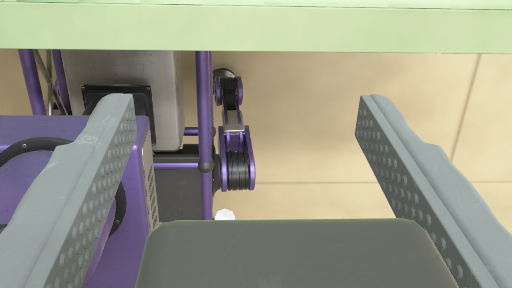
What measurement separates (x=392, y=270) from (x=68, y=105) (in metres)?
1.033

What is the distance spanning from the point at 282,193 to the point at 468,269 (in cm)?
162.3

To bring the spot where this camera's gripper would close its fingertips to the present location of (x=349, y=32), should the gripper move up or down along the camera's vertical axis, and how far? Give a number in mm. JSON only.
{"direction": "up", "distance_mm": 137}

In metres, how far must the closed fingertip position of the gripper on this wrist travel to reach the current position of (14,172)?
0.383

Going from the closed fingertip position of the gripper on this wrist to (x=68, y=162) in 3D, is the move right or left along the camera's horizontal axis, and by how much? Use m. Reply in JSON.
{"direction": "left", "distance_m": 0.046}

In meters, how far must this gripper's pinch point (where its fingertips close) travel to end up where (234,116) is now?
0.919

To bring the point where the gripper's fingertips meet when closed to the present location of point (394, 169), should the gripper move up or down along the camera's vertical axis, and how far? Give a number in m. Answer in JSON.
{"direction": "down", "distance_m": 0.018}

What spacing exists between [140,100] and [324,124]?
880 mm

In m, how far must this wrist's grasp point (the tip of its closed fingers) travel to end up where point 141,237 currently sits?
0.445

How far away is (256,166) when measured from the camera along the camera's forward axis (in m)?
1.643

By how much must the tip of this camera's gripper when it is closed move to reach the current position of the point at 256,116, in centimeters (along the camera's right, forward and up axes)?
(0.5, 137.7, 8.2)

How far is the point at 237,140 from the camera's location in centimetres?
107.5

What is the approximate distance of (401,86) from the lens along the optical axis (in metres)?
1.517

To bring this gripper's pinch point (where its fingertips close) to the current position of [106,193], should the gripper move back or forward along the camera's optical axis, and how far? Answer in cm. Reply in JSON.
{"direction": "back", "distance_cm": 4.3}

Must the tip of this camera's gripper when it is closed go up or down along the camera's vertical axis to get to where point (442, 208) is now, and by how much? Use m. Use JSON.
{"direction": "down", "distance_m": 0.026}

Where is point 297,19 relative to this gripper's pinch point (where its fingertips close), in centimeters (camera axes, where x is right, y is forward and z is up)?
(5.7, 42.8, 15.1)

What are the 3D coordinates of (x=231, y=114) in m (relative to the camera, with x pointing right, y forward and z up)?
(-0.058, 1.089, 0.070)

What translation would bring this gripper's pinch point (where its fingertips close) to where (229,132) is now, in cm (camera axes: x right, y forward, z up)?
(-5.8, 88.5, 1.6)

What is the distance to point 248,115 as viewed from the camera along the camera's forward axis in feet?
5.060

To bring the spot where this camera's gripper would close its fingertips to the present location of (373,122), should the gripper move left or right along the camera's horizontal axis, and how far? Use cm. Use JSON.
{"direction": "right", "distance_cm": 4.2}
